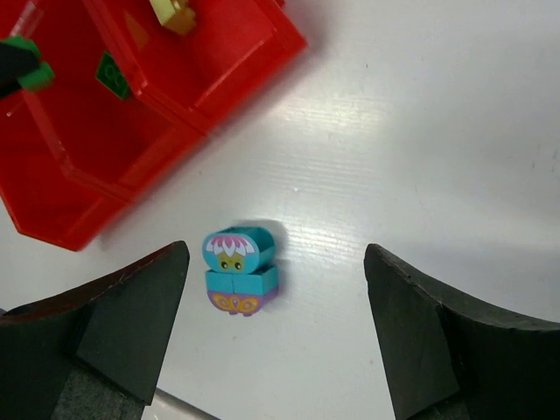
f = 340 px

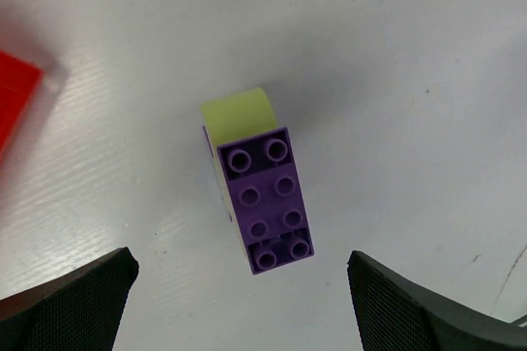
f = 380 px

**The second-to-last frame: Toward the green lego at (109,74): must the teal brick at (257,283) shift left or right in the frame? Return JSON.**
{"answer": "left"}

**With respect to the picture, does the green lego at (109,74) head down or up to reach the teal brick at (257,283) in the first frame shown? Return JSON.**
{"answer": "down"}

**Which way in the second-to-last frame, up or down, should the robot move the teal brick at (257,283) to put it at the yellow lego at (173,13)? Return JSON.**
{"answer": "up"}

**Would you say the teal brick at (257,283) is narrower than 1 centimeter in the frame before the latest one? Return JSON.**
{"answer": false}

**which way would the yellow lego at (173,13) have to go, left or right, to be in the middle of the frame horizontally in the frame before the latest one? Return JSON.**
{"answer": "right"}

